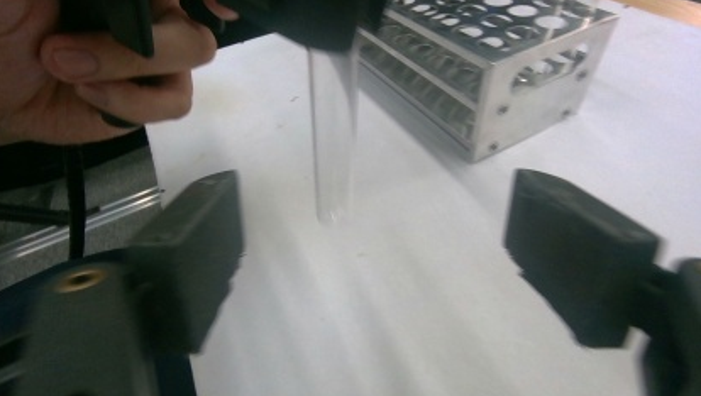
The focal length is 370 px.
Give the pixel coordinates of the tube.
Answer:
[334, 137]

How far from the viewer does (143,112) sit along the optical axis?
16.1cm

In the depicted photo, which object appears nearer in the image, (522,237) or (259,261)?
(522,237)

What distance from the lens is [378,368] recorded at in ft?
0.568

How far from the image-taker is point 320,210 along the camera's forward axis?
242 mm

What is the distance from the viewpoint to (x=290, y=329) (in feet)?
0.624

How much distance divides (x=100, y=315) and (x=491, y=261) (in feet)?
0.622

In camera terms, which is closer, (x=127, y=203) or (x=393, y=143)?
(x=393, y=143)

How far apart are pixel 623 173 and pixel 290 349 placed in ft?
0.762

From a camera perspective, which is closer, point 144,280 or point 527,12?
point 144,280

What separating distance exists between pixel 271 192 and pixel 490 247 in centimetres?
14.7

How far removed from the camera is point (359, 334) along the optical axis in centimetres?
18.5

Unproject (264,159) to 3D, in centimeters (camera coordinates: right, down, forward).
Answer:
(-6.6, -2.9, 28.2)

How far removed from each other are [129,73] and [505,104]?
0.673 feet

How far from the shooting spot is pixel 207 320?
7.9 cm

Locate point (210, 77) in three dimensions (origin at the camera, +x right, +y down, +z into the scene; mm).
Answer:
(-145, -125, 377)

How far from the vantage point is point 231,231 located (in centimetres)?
9.3

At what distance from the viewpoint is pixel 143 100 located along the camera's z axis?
0.520 feet
